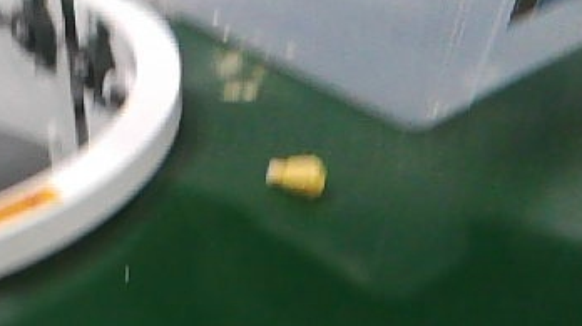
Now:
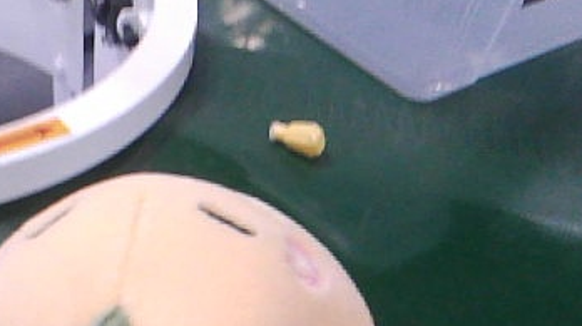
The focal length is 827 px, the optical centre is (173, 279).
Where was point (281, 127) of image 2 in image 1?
[279, 171]
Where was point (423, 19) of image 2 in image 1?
[409, 45]
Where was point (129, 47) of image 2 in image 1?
[116, 111]
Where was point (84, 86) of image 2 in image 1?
[79, 151]
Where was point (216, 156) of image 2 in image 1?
[214, 207]
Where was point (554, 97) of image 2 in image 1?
[556, 108]
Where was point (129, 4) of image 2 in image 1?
[112, 70]
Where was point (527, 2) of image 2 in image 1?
[512, 22]
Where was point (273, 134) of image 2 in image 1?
[271, 178]
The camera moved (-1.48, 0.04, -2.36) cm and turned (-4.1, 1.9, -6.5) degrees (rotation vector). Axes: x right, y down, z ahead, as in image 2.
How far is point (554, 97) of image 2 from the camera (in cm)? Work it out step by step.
Same point in image 1: (556, 108)
Lens distortion: small
Without the rotation = (556, 108) rotated by (4.1, -1.9, 6.5) degrees = (549, 92)
Parallax in x = 549 − 554 = -5 px, too small to triangulate
Depth ≈ 75.0 cm
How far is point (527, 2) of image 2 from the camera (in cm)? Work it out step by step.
Same point in image 1: (512, 22)
Lens distortion: small
Without the rotation = (512, 22) rotated by (4.1, -1.9, 6.5) degrees = (518, -1)
Parallax in x = 518 − 527 = -9 px, too small to triangulate
Depth ≈ 70.9 cm
